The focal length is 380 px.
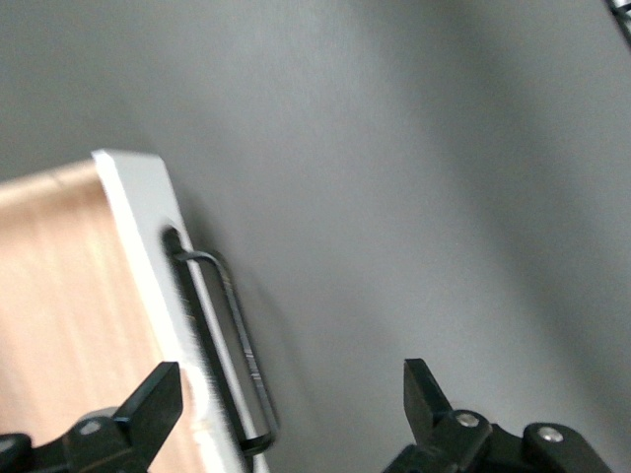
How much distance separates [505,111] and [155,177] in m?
0.338

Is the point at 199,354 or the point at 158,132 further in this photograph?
the point at 158,132

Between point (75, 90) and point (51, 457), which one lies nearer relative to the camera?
point (51, 457)

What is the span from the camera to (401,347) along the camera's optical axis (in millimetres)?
434

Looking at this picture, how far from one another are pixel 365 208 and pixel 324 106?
0.113 meters

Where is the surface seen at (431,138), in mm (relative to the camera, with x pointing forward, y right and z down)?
(393, 116, -106)

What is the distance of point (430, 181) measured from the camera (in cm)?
40.1

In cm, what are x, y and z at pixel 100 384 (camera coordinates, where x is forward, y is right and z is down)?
(32.1, -18.5, 12.2)

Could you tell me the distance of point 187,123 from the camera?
1.313 ft

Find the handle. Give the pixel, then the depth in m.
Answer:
(245, 344), 0.294 m

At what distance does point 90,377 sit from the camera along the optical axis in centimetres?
32.0

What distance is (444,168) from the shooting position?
1.307ft

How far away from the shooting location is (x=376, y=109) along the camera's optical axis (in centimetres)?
39.0

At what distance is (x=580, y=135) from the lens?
1.269 ft

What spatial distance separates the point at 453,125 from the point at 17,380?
46.4 centimetres

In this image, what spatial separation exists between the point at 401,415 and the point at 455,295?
0.158 meters

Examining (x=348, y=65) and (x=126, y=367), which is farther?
(x=348, y=65)

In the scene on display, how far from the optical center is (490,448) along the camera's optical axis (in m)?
0.097
